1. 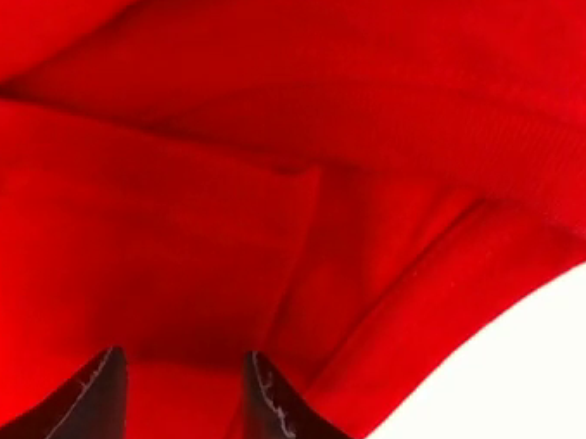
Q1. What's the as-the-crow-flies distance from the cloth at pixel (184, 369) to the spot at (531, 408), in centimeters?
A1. about 8.1 cm

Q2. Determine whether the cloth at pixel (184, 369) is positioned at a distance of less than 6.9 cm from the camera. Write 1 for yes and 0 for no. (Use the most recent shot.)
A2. 0

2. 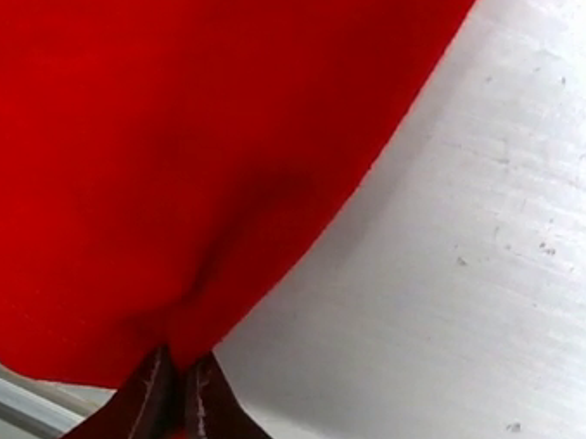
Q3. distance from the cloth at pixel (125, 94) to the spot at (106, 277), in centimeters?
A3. about 3.7 cm

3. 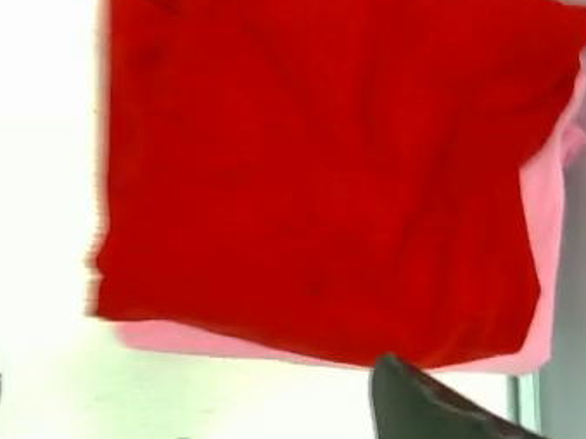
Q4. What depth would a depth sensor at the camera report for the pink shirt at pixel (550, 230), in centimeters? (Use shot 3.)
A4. about 38.1 cm

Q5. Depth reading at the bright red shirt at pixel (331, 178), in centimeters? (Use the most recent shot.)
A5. about 36.4 cm

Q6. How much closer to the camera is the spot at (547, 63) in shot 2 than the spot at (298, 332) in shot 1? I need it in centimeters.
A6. 4.3 cm

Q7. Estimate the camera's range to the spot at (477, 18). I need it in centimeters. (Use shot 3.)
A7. about 38.0 cm

